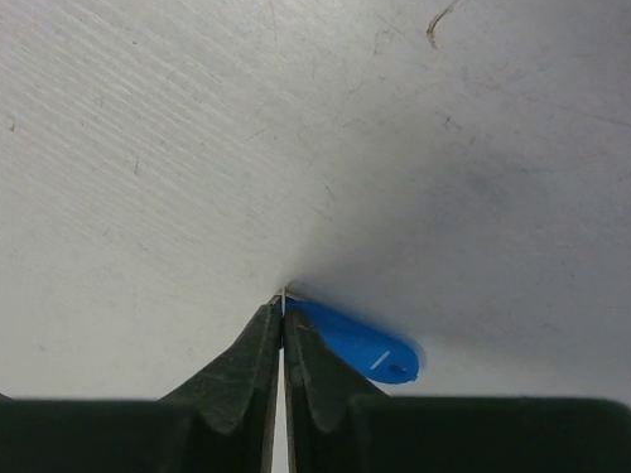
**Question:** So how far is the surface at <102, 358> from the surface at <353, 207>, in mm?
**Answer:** 157 mm.

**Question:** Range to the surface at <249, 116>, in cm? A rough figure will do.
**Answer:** 12 cm.

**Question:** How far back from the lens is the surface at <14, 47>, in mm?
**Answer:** 120 mm.

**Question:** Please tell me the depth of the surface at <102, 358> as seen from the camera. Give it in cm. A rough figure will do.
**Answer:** 22 cm.

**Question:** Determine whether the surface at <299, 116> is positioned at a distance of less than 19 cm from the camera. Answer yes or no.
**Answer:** Yes.

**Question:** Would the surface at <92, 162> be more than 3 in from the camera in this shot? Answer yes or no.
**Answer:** Yes.

